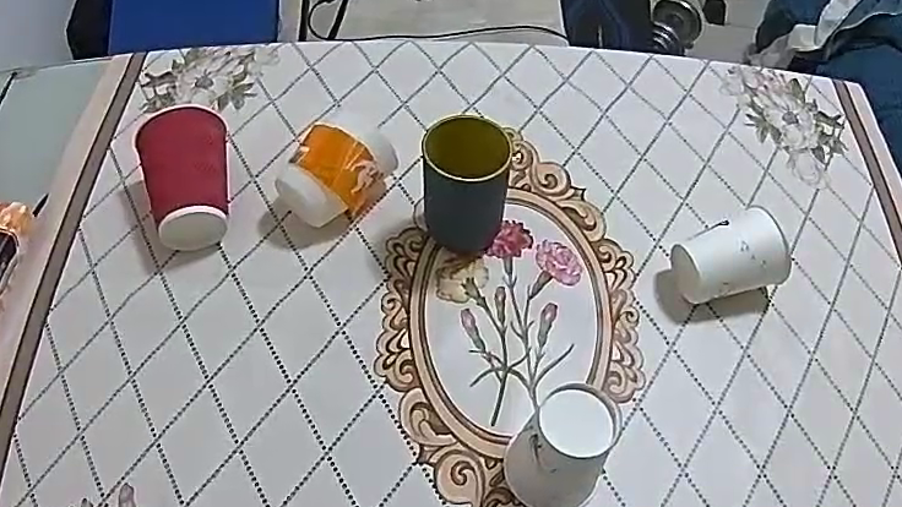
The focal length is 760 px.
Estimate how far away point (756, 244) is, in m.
0.55
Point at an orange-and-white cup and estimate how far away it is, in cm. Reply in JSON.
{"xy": [333, 170], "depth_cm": 59.9}
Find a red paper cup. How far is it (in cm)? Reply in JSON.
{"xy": [183, 174], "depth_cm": 60.7}
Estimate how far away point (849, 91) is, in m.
0.72
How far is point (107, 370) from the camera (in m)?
0.59
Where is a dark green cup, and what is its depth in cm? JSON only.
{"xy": [466, 180], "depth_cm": 53.8}
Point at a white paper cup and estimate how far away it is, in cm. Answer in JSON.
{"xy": [729, 256], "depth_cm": 55.2}
